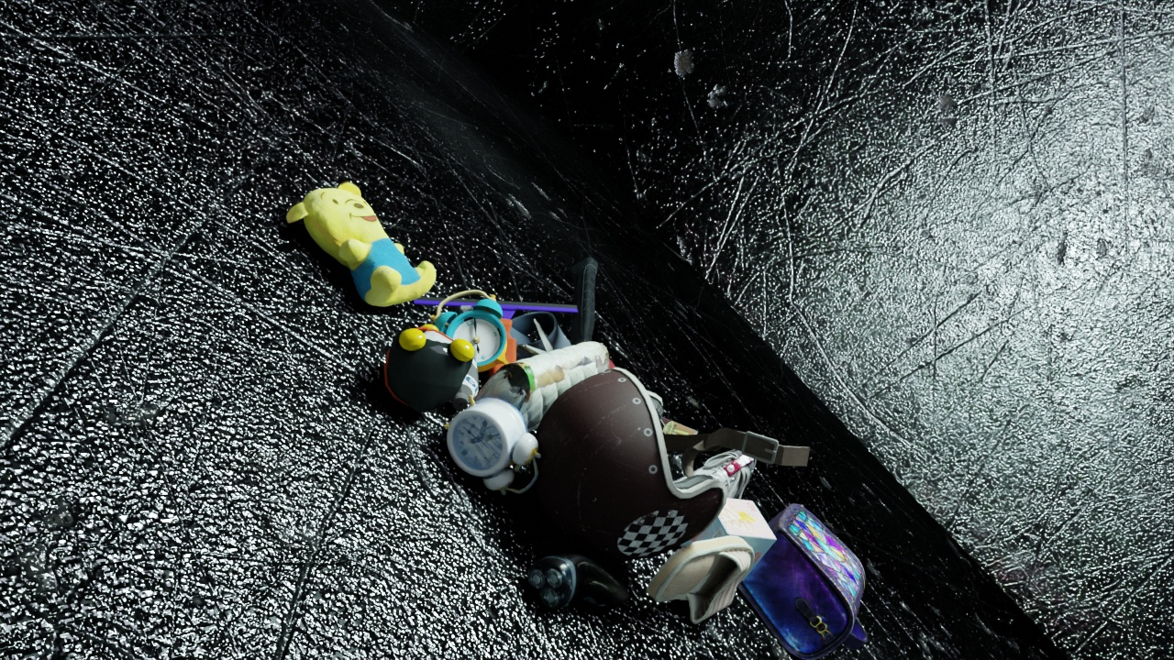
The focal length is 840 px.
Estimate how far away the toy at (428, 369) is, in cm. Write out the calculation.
Opposite edges: (443, 333), (407, 406)
Physical size across the line of sight ≈ 9.7 cm
Apparent size = √((443 - 407)² + (406 - 333)²) = 81 px
Depth = focal length · physical size / apparent size = 840 · 9.7 / 81 = 100.6 cm
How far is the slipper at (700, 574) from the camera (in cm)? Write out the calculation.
Opposite edges: (742, 538), (692, 623)
Physical size across the line of sight ≈ 12.8 cm
Apparent size = √((742 - 692)² + (623 - 538)²) = 99 px
Depth = focal length · physical size / apparent size = 840 · 12.8 / 99 = 108.6 cm
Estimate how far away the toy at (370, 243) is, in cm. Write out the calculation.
Opposite edges: (310, 191), (414, 299)
Physical size across the line of sight ≈ 20.6 cm
Apparent size = √((414 - 310)² + (299 - 191)²) = 150 px
Depth = focal length · physical size / apparent size = 840 · 20.6 / 150 = 115.4 cm
